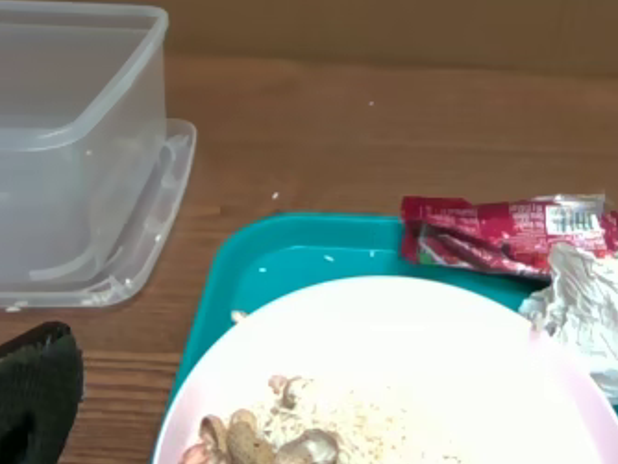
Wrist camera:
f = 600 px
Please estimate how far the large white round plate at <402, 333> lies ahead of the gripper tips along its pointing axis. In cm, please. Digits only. 15.2
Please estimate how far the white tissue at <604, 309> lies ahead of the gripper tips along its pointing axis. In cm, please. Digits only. 14.7
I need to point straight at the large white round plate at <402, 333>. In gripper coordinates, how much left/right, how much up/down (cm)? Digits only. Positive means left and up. -1.6, -14.0
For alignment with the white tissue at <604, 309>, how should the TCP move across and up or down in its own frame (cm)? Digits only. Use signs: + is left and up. -11.0, -12.1
